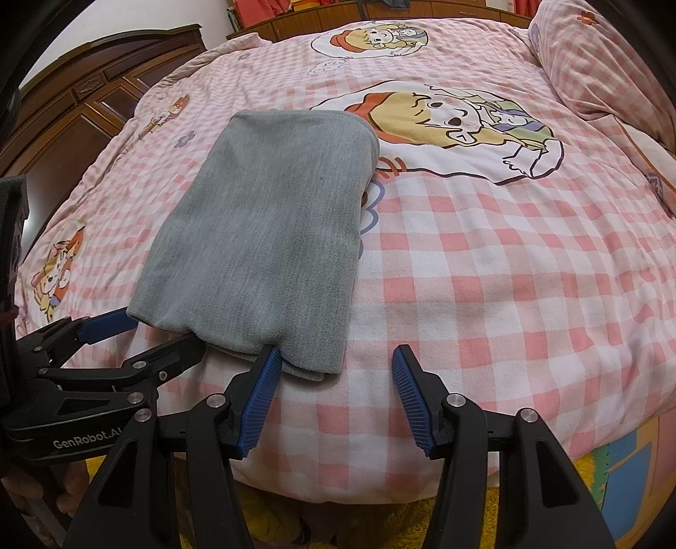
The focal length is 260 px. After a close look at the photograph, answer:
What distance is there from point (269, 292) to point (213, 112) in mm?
556

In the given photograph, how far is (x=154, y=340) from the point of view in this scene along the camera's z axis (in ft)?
0.512

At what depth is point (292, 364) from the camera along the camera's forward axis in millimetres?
117

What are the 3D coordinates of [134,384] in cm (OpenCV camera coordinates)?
(-8.6, 4.2, 7.8)

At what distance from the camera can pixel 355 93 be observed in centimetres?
31.7

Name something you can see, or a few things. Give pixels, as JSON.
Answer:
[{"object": "yellow floor mat", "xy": [492, 519]}]

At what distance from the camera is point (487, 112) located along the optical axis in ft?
0.770

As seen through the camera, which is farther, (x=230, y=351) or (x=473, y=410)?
(x=230, y=351)

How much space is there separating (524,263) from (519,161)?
12.7 cm

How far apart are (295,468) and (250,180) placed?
0.606ft

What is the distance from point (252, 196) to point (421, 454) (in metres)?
0.182

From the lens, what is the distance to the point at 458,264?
0.443 feet

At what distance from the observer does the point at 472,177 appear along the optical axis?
171mm

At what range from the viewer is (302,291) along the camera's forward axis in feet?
0.389

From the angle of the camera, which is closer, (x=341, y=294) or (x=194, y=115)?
(x=341, y=294)

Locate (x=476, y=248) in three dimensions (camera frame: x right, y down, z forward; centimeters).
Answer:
(8.1, -2.1, 13.7)

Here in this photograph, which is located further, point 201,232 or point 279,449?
point 201,232

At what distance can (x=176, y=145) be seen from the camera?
1.240 ft
